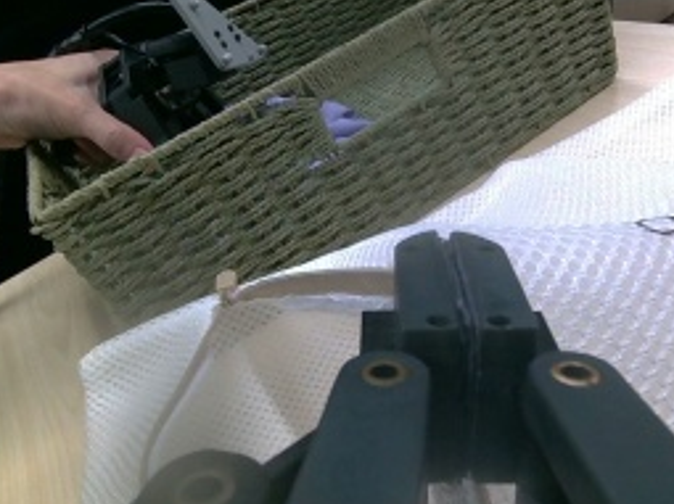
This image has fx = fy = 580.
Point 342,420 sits 7 centimeters from the camera.
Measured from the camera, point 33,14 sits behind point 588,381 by 81 centimeters.
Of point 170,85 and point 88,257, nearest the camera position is point 88,257.
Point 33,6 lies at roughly 87 centimeters from the camera.
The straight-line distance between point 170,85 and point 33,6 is 65 centimeters.
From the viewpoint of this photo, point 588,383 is 7 centimeters away.
